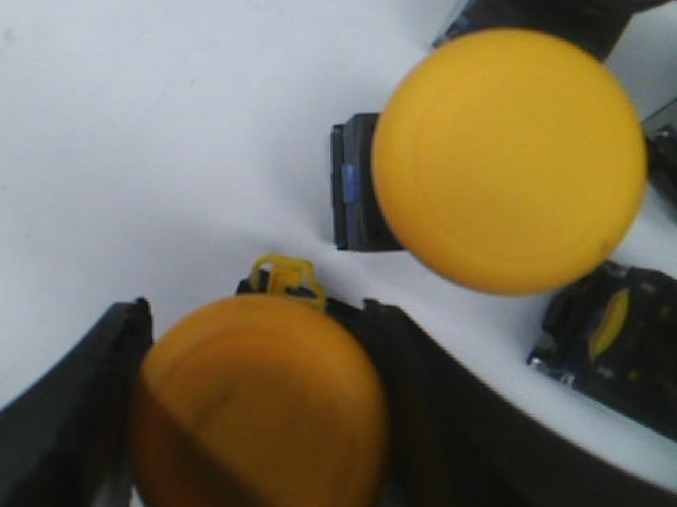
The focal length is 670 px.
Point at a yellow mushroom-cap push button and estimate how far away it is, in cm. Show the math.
Position in the image: (509, 147)
Endpoints: (396, 90), (624, 234)
Span in the image = sqrt((624 - 396)^2 + (234 - 90)^2) = 270 px
Real span ≈ 3.8 cm
Depth = focal length * real span / span in the image = 670 * 3.8 / 270 = 9.4 cm
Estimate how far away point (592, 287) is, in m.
0.151
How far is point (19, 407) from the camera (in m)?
0.083
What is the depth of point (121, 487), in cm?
10.3
